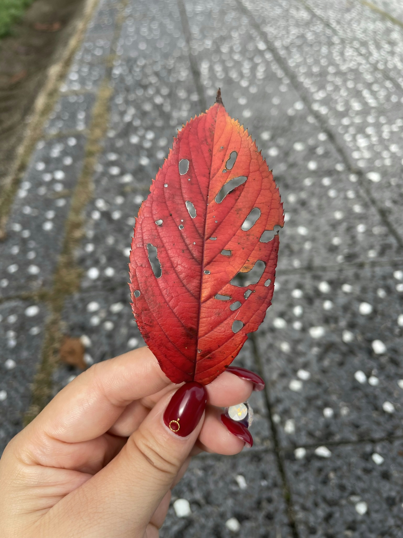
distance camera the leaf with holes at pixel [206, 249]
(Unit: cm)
Close to 14.2 centimeters.
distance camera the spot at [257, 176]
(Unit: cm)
Close to 13.7 centimeters.
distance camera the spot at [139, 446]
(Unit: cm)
Close to 16.6 centimeters.
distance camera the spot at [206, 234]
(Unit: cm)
Close to 14.1 centimeters.
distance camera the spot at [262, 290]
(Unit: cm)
Close to 14.4 centimeters.
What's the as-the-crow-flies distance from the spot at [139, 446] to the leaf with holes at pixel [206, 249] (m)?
About 0.072 meters.
